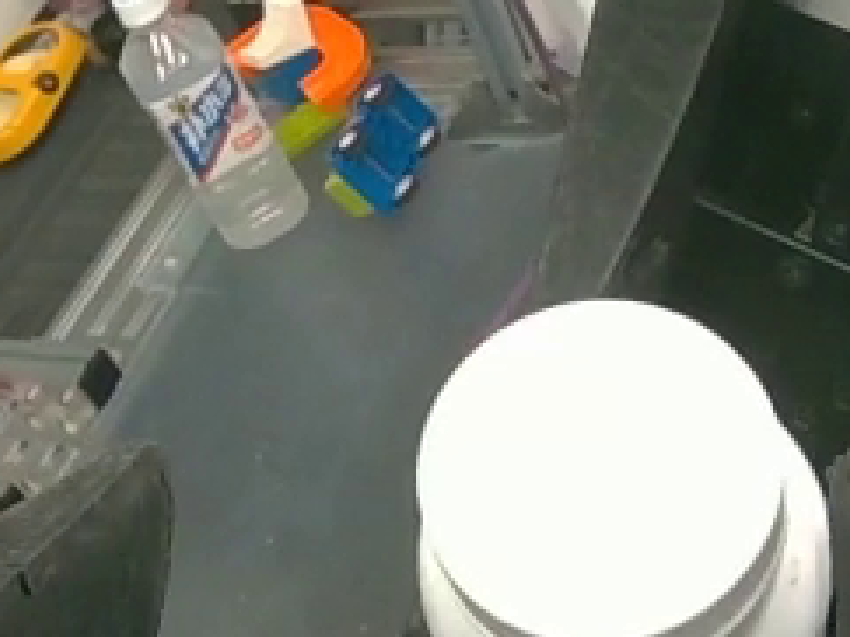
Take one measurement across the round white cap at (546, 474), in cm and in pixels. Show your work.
Physical size ~ 3.9 cm
Edges: (418, 474), (781, 474)
Size in pixels = 781 - 418 = 363 px
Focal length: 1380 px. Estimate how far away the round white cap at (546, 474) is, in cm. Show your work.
Distance = focal length * physical size / size in pixels = 1380 * 3.9 / 363 = 14.8 cm
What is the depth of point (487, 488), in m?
0.147
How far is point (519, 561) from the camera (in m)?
0.142
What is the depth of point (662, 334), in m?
0.153
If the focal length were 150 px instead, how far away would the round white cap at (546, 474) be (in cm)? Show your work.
Distance = focal length * physical size / size in pixels = 150 * 3.9 / 363 = 1.6 cm
